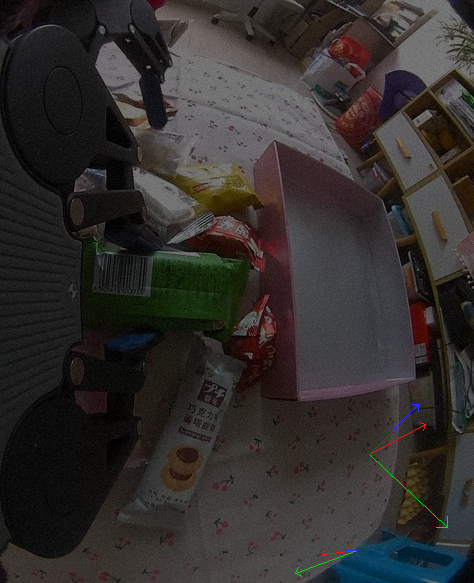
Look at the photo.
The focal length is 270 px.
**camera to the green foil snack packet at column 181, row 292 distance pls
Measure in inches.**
4.9

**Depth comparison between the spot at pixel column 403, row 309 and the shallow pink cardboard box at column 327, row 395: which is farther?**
spot at pixel column 403, row 309

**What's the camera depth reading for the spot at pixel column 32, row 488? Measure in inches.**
1.3

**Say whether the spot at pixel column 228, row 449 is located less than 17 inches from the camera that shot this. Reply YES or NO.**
YES

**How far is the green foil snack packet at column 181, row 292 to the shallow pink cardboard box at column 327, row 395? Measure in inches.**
5.6

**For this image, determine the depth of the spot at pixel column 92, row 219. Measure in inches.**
2.5

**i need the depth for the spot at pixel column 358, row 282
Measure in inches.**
12.2

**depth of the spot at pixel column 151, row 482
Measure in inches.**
5.4

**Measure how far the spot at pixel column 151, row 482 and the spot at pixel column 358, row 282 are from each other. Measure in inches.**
12.0

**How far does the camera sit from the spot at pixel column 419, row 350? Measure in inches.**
30.6

